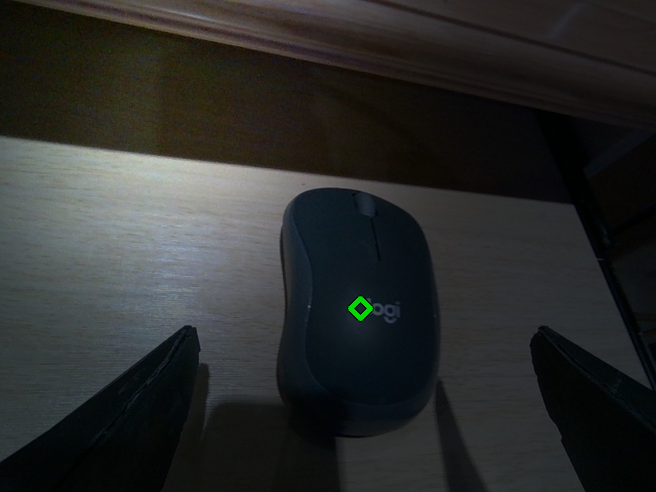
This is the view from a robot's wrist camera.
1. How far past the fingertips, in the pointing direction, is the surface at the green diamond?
2.1 cm
